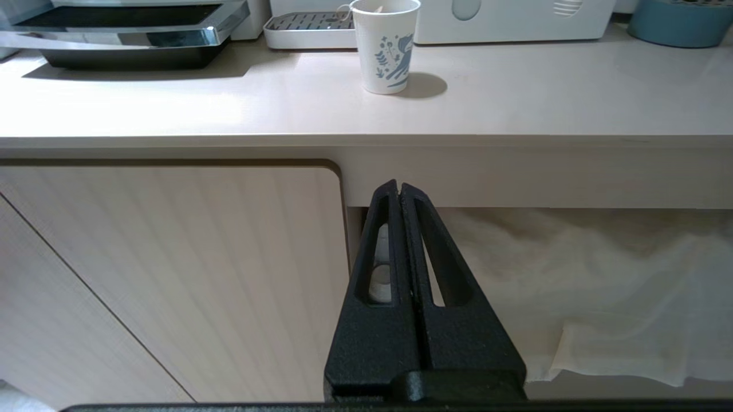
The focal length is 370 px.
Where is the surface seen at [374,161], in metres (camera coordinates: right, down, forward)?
(0.007, -0.051, 0.393)

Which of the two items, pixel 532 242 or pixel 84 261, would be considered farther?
pixel 532 242

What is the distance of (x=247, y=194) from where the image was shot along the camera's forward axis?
42.0cm

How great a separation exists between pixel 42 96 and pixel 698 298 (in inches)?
41.00

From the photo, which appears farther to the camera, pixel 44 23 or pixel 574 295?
pixel 574 295

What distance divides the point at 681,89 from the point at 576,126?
167 millimetres

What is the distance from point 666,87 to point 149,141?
0.580 meters

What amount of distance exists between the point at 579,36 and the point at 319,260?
486mm

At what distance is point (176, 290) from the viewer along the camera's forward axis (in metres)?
0.557

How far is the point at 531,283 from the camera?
2.213ft

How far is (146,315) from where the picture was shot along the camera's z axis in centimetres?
61.0

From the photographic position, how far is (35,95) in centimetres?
45.6

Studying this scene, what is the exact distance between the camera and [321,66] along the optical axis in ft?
1.627

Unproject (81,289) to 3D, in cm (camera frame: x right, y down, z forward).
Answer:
(-44.4, 12.4, 56.7)

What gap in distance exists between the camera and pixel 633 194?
0.414 meters

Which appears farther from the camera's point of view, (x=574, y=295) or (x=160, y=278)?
(x=574, y=295)

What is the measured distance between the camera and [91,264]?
522 mm
